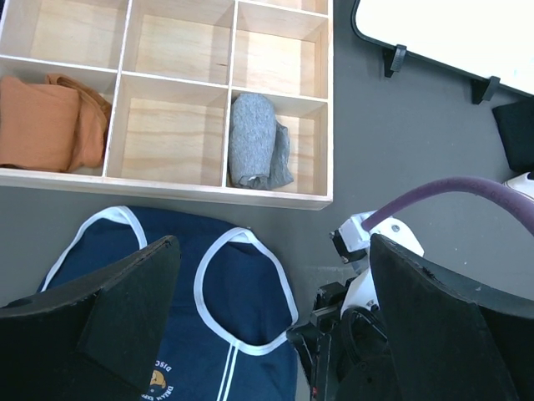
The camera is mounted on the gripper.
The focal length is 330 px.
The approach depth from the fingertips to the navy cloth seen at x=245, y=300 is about 6 cm.
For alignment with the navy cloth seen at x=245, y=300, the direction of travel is left.
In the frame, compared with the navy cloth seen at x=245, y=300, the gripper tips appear higher.
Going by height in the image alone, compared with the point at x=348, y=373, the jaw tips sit higher.
